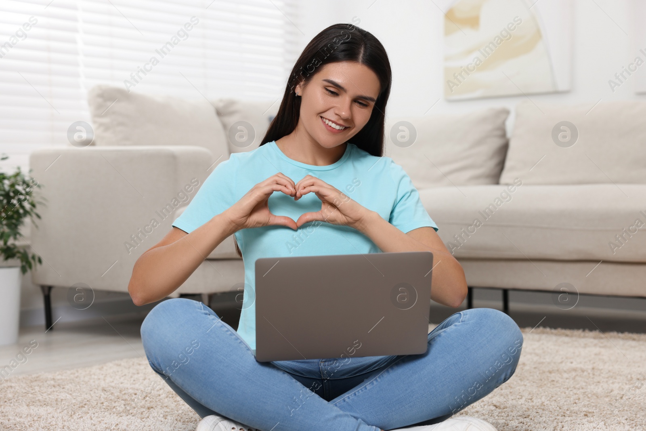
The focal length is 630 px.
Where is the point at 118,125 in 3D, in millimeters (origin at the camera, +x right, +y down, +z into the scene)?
(-847, -374, 2609)

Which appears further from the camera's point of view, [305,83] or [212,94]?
[212,94]

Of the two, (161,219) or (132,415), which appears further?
(161,219)

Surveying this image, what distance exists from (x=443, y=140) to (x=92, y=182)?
64.1 inches

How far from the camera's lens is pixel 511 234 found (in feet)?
7.54

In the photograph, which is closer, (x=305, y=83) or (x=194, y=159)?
(x=305, y=83)

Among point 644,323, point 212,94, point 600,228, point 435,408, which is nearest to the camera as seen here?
point 435,408

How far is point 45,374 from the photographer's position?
5.97 feet

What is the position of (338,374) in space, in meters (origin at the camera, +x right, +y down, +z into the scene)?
(0.03, 0.28, 1.09)

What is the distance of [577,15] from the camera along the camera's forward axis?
121 inches

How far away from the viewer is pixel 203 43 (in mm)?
3523

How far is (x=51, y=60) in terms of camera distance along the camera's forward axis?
114 inches

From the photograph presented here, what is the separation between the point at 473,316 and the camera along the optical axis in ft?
3.51

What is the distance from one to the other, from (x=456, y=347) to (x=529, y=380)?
73cm

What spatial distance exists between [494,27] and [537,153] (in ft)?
2.84

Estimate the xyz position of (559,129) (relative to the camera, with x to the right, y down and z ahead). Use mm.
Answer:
(1042, -377, 2771)

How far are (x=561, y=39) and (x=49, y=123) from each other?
2493 mm

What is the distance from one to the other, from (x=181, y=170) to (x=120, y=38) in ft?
4.08

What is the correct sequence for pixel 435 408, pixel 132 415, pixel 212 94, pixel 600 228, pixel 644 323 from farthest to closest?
pixel 212 94 > pixel 644 323 > pixel 600 228 > pixel 132 415 > pixel 435 408

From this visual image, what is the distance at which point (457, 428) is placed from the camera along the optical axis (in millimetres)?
991

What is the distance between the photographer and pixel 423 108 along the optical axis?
3648 mm

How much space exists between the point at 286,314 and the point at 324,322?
59 mm

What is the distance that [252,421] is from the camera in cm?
100
